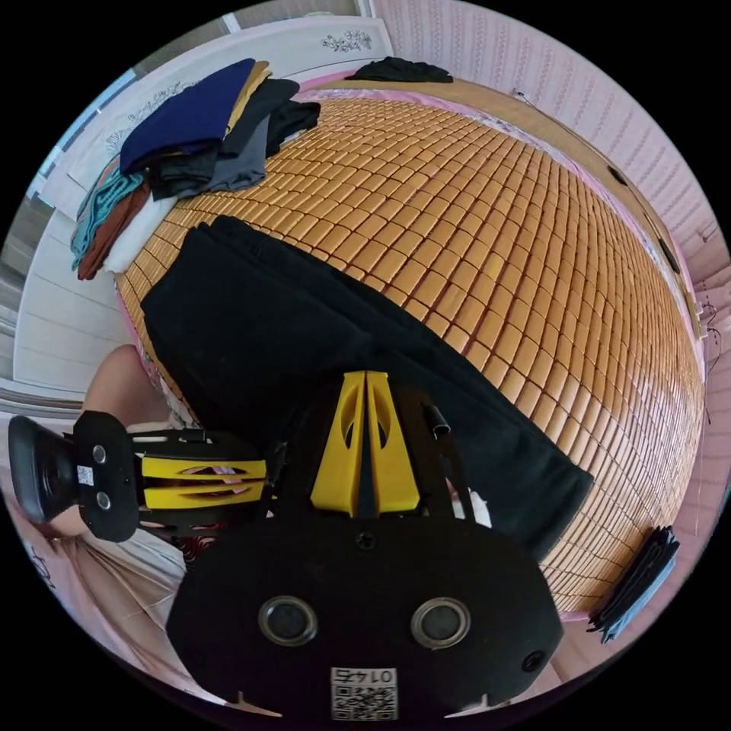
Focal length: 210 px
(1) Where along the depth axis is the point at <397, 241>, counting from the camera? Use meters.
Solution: about 0.22 meters
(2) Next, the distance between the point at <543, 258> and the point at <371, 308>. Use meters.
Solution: about 0.25 meters
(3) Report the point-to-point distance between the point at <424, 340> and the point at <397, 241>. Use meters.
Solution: about 0.12 meters
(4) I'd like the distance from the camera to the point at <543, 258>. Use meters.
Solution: about 0.20 meters
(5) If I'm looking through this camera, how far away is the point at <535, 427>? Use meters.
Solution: about 0.18 meters
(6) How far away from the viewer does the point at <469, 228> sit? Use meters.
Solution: about 0.22 meters
